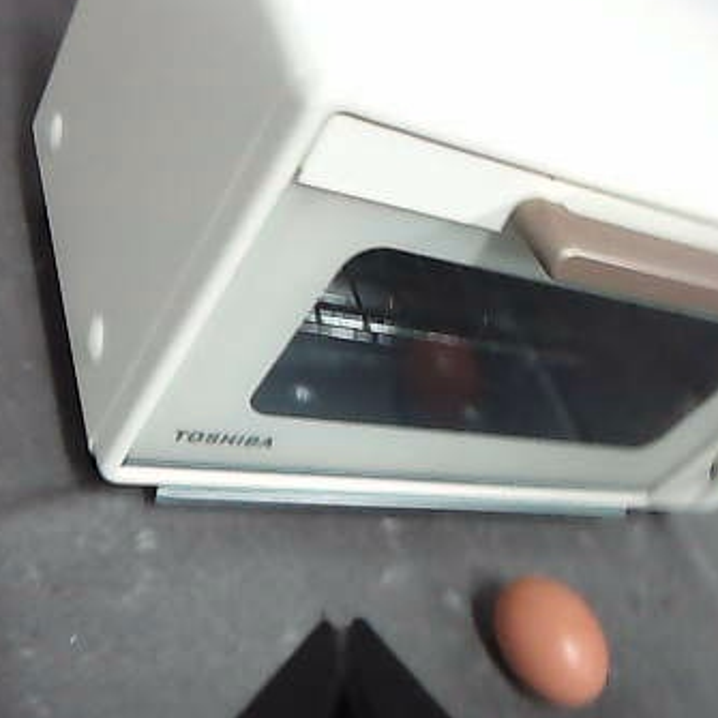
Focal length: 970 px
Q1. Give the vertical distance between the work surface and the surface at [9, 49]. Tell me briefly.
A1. Relative to the work surface, the height of the surface at [9, 49] is 0.0 cm.

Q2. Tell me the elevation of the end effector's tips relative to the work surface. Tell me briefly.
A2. To bring its tips level with the work surface, the hand must descend 21.4 cm.

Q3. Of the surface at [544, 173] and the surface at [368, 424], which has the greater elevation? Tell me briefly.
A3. Of the surface at [544, 173] and the surface at [368, 424], the surface at [544, 173] is higher.

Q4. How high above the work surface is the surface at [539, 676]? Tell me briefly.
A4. Measured up from the work surface, the surface at [539, 676] is at 1.7 cm.

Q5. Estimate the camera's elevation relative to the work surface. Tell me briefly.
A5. The lens's height over the work surface is 31.0 cm.

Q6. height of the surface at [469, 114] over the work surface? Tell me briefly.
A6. Relative to the work surface, the height of the surface at [469, 114] is 20.4 cm.

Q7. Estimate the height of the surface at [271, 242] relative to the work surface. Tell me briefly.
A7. Measured up from the work surface, the surface at [271, 242] is at 15.1 cm.

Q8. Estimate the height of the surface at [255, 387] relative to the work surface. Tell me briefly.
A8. Relative to the work surface, the height of the surface at [255, 387] is 8.6 cm.

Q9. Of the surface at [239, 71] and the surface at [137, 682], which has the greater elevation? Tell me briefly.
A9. Of the surface at [239, 71] and the surface at [137, 682], the surface at [239, 71] is higher.

